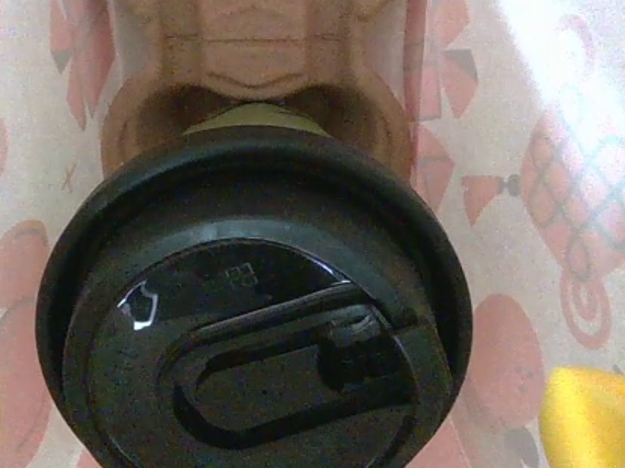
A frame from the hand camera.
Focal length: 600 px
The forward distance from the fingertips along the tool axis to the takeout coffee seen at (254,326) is 0.5 in.
